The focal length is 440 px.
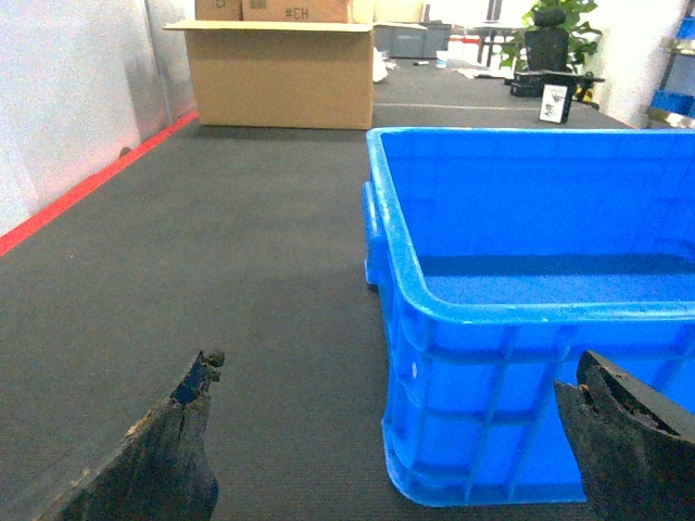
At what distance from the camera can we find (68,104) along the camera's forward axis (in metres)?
0.78

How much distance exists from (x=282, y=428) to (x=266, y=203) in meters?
0.47

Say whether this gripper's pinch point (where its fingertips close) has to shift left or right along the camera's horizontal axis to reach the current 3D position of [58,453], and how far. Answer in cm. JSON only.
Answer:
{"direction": "left", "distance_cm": 23.1}

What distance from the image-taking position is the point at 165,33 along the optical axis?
1.13 metres

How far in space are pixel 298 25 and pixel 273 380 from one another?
87.0 centimetres

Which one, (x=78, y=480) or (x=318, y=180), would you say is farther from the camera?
(x=318, y=180)

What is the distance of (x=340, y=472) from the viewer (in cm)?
31.3

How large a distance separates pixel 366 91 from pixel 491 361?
38.96 inches

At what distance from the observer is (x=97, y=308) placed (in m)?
0.47

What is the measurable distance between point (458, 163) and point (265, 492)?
1.226ft

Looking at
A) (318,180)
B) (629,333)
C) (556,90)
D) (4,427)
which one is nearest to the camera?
(629,333)

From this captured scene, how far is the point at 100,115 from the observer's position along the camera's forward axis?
87.0cm

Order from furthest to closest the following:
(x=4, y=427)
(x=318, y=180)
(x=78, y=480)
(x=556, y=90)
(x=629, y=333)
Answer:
(x=556, y=90)
(x=318, y=180)
(x=4, y=427)
(x=629, y=333)
(x=78, y=480)

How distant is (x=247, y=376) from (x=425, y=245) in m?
0.27

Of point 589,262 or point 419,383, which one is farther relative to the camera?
point 589,262

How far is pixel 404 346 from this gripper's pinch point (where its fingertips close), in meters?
0.16

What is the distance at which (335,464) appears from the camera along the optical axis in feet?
1.05

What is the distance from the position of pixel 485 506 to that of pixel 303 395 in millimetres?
163

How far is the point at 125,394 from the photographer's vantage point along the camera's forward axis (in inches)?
14.58

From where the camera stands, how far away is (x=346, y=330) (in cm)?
44.5

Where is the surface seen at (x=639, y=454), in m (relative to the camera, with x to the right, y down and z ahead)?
(0.052, 0.034, 0.080)

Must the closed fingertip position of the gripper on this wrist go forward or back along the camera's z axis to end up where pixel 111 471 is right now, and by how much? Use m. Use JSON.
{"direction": "back", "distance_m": 0.032}

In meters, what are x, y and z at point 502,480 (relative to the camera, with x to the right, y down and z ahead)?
(0.093, 0.137, 0.283)

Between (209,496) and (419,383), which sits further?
(419,383)

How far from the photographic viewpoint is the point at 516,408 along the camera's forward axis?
0.794 ft

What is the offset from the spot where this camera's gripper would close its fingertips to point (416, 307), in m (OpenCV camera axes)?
(0.019, -0.005, 0.108)

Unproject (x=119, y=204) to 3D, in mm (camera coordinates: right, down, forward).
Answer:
(-396, -109, 724)
